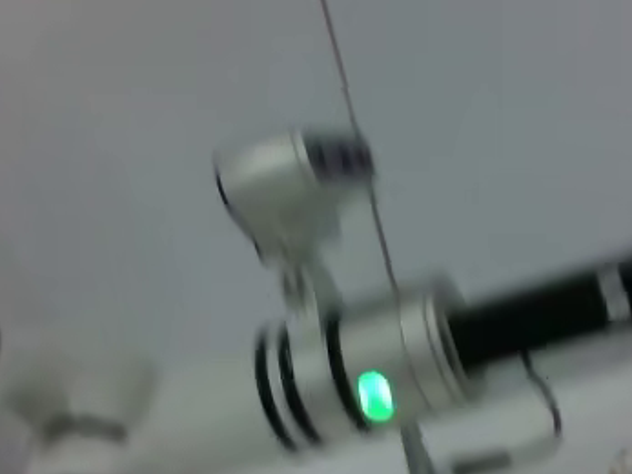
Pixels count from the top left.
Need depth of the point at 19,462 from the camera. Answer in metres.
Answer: 0.719m
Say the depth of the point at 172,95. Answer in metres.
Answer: 0.671m
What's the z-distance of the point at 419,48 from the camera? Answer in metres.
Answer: 0.683m
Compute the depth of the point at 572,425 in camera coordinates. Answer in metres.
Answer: 0.707m
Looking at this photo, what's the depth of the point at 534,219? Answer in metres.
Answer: 0.725m
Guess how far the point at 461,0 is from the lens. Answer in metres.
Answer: 0.679m
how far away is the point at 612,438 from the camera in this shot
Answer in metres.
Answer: 0.681m
